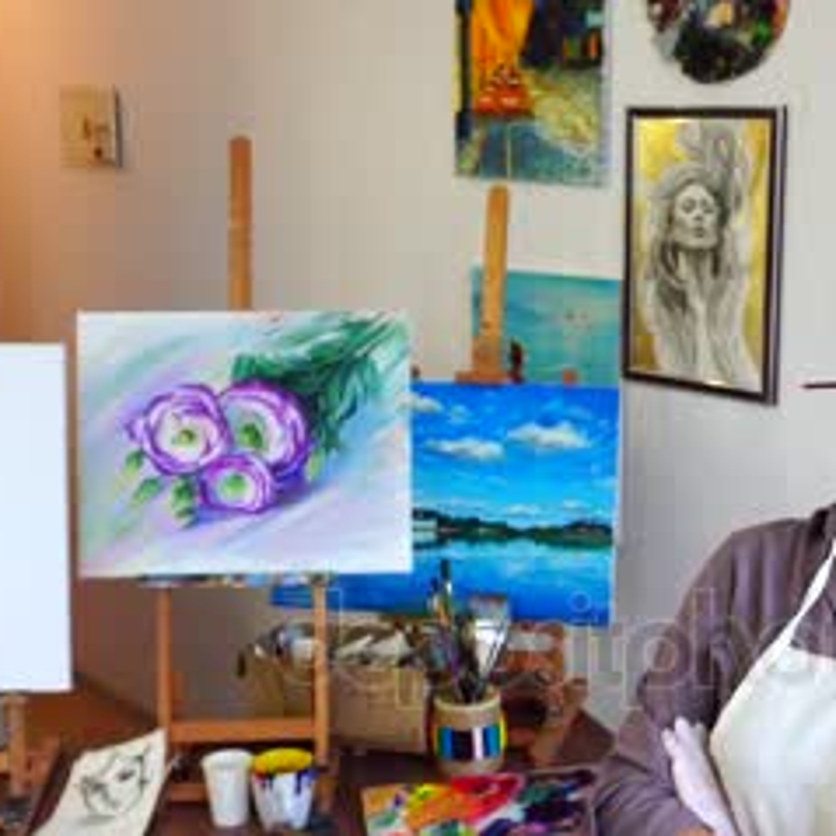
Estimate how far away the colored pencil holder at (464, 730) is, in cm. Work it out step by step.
Edge pixels: (470, 701), (469, 774)
Real size ≈ 10.3 cm
Size in pixels = sqrt((470 - 469)^2 + (774 - 701)^2) = 73 px
Focal length ≈ 1430 px
Depth = focal length * real size / size in pixels = 1430 * 10.3 / 73 = 201.8 cm
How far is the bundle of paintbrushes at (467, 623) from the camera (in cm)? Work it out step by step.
Edge pixels: (440, 561), (479, 701)
Real size ≈ 21.8 cm
Size in pixels = sqrt((479 - 440)^2 + (701 - 561)^2) = 145 px
Depth = focal length * real size / size in pixels = 1430 * 21.8 / 145 = 215.0 cm
